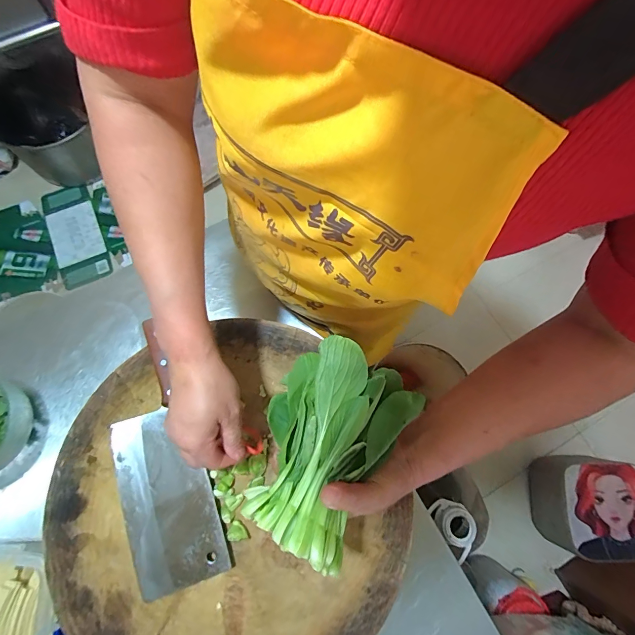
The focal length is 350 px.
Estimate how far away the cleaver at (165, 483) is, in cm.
40.7
